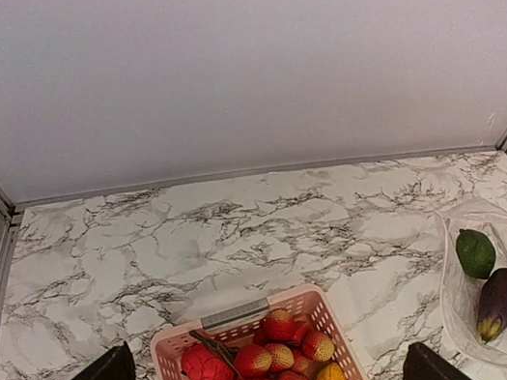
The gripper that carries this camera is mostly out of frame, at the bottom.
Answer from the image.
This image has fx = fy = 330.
sideways move to the purple eggplant ... right by 32.5 centimeters
fingers to the purple eggplant forward along the approach axis ... 20.8 centimeters
